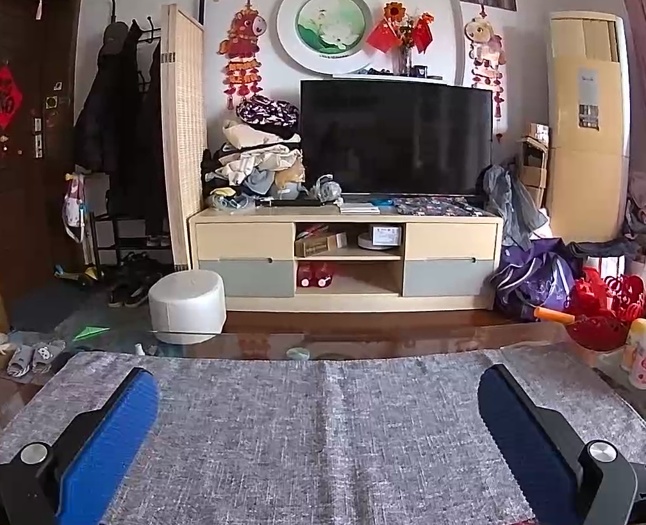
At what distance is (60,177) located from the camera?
2.109m

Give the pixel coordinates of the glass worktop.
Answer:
(256,340)

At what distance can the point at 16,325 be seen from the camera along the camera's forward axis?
156.1 centimetres

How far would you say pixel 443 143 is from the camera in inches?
80.42

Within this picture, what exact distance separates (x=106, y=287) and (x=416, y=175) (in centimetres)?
189.1

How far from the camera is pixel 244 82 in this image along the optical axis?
207.3 cm

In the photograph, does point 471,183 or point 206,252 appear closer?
point 206,252

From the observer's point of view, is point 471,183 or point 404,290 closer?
point 404,290

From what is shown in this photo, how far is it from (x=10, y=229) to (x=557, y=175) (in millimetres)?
3140

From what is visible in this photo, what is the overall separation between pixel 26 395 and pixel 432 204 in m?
1.874

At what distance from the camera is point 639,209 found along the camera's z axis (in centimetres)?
167.7

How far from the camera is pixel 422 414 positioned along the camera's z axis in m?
0.549

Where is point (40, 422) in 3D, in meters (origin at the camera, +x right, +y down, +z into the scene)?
(-0.444, 0.254, 0.466)

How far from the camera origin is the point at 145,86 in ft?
6.594

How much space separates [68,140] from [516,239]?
107.26 inches

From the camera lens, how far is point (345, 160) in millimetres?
2052

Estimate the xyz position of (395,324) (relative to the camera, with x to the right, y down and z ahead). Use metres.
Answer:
(0.330, 0.279, 1.758)

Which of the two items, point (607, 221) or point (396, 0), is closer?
point (607, 221)

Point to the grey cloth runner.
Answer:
(320, 443)
